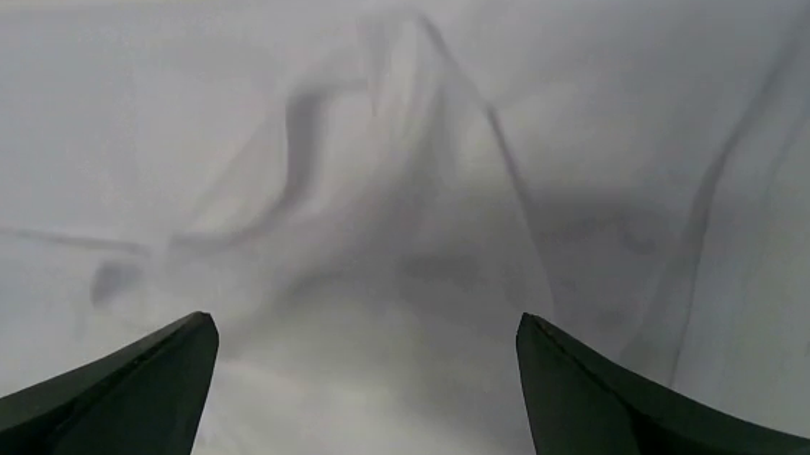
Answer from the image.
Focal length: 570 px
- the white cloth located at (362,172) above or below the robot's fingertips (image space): above
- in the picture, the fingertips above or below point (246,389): above
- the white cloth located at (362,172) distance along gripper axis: 3.0 in
